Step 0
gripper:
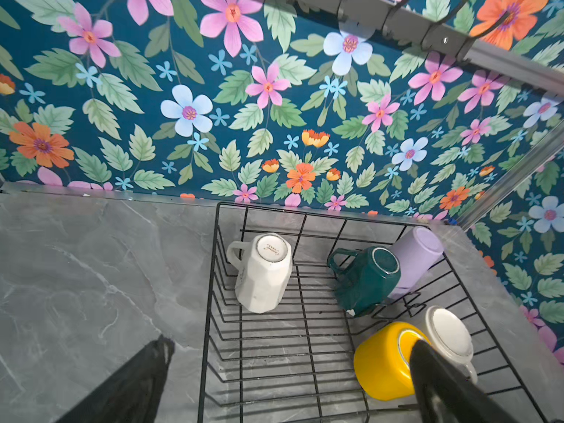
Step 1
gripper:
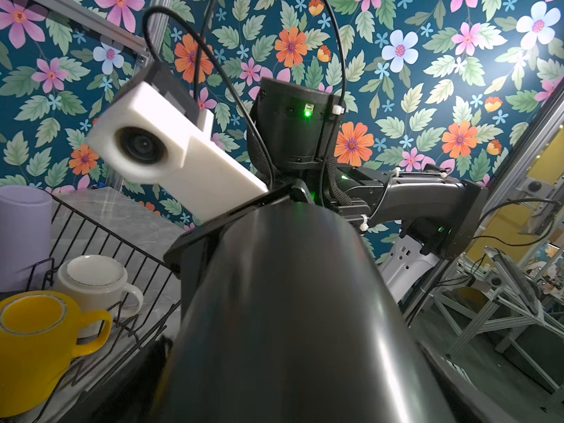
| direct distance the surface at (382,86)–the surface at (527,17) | 34 cm |
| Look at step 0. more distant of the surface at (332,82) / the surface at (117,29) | the surface at (332,82) |
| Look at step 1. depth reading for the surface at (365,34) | 63 cm |
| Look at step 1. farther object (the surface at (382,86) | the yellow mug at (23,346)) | the surface at (382,86) |
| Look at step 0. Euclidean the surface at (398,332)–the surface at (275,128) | 40 cm |
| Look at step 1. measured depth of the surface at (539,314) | 61 cm |
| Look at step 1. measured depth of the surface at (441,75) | 62 cm |
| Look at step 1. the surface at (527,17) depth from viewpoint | 56 cm |
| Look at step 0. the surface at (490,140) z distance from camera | 59 cm |
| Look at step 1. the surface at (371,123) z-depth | 67 cm |
